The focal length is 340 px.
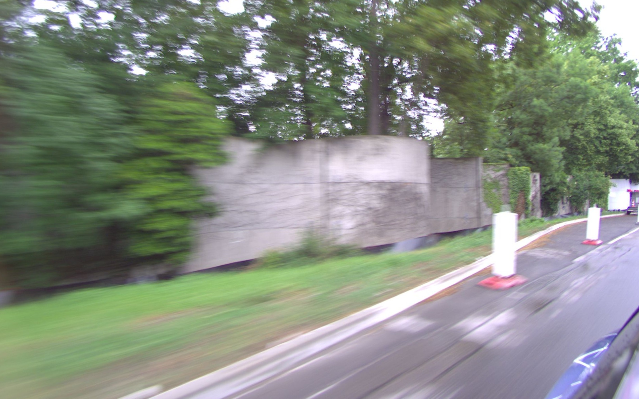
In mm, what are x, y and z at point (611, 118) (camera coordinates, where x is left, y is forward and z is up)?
(-27815, 32133, 7430)

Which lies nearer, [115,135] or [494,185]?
[115,135]

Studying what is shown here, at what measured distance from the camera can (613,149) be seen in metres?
34.2

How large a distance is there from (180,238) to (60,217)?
7.25 ft

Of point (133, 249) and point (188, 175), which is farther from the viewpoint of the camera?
point (188, 175)

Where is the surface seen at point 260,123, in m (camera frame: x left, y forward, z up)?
(2.12, 11.98, 2.62)

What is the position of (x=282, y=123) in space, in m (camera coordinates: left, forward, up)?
(1.20, 10.72, 2.33)

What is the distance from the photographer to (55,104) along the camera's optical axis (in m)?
6.26

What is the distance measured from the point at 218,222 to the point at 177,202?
328 cm

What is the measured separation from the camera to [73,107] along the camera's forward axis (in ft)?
22.7

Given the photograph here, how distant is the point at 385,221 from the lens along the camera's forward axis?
36.6 ft

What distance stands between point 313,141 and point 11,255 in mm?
8346

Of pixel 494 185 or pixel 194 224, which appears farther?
pixel 494 185

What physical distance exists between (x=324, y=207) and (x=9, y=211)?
808 cm

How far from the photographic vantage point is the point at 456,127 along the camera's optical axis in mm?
23803

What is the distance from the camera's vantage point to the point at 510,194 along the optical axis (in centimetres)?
2373

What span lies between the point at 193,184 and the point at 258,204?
3.94 meters

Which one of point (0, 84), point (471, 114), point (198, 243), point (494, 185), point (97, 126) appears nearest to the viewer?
point (97, 126)

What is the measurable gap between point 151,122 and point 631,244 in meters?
15.3

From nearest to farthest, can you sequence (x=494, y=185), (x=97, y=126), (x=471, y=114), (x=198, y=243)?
(x=97, y=126)
(x=198, y=243)
(x=471, y=114)
(x=494, y=185)

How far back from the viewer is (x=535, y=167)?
28280 millimetres

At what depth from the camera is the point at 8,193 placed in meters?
6.09

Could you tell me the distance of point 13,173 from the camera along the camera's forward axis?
7.06 meters
